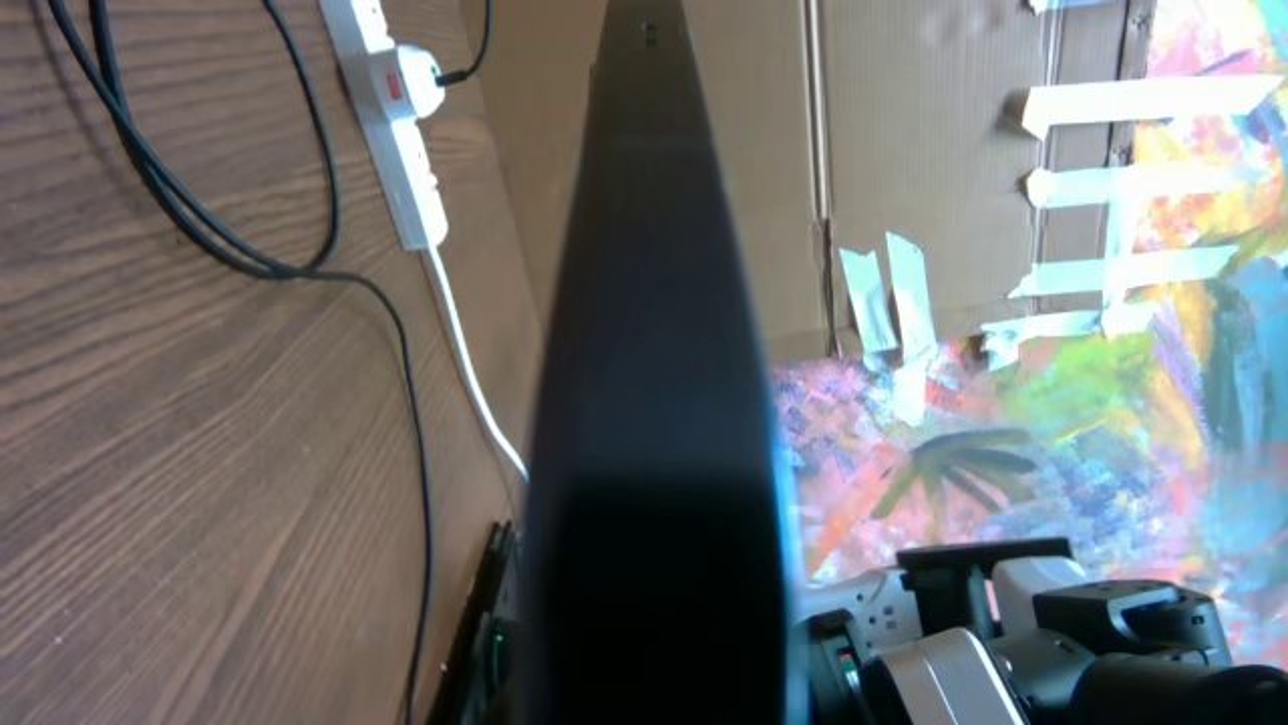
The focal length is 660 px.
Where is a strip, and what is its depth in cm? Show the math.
Location: (1178, 264)
Edges: (1021, 283), (1228, 261)
Span in pixels = √((1228 - 1021)² + (283 - 261)²) = 208 px
True span ≈ 31.0 cm
Depth = focal length · true span / span in pixels = 660 · 31.0 / 208 = 98.4 cm
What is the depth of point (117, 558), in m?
0.245
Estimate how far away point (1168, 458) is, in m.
1.120
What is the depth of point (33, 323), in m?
0.227
